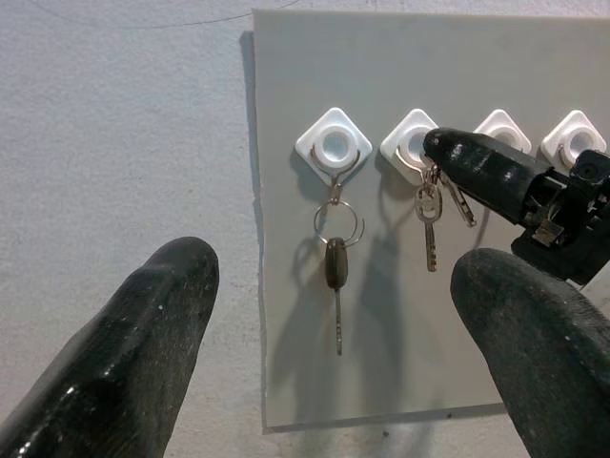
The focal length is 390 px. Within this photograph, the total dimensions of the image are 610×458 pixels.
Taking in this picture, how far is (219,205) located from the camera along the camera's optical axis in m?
0.251

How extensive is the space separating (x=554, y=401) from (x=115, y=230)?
0.800 feet

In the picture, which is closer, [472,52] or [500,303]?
[500,303]

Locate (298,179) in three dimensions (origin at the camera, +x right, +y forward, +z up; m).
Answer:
(-0.006, 0.254, 0.031)

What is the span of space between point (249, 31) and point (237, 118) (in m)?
0.054

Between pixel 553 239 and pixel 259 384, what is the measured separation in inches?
7.86

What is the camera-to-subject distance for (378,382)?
27.8 cm

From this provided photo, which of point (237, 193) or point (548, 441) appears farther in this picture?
point (237, 193)

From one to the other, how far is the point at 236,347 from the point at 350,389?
0.086 metres

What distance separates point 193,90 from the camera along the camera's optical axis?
9.56 inches

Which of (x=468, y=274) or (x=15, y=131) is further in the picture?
(x=15, y=131)

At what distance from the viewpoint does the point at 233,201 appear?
0.252 m

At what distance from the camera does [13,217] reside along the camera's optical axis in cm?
23.5

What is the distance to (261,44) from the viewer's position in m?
0.244

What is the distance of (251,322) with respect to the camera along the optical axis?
26.2cm

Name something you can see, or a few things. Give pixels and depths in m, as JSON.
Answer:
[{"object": "grey board", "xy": [399, 364], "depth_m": 0.279}, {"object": "black-headed car key", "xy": [335, 276], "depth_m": 0.237}]

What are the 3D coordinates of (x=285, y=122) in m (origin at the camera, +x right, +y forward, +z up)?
(-0.015, 0.250, 0.067)

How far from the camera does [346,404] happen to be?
27.7 cm
